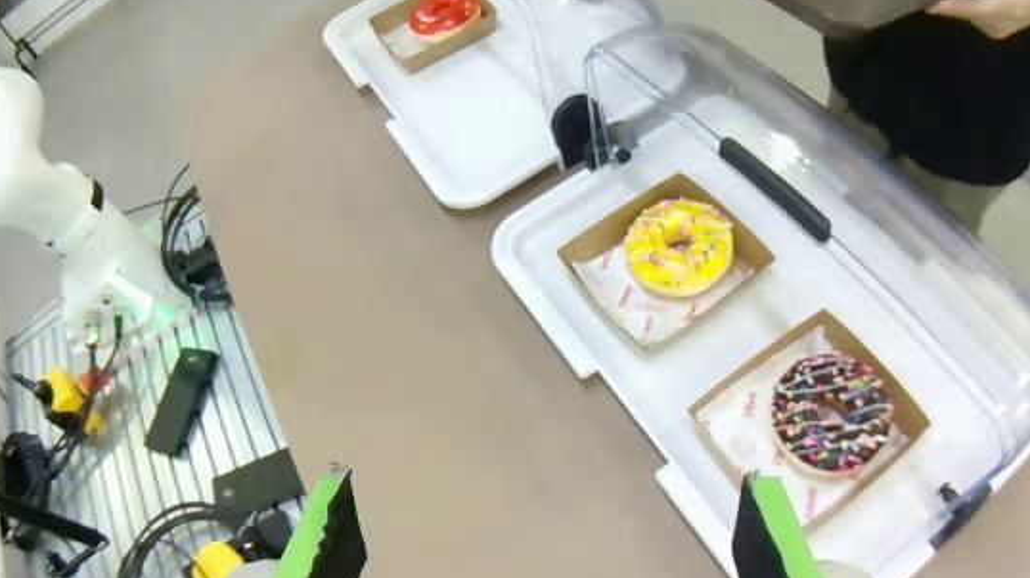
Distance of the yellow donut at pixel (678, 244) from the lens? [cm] About 58.5 centimetres from the camera.
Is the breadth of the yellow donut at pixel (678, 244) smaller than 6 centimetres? nope
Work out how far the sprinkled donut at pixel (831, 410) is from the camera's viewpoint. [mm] 469 millimetres.
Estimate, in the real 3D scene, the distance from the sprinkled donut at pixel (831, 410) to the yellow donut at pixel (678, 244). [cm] My estimate is 19.6 centimetres.
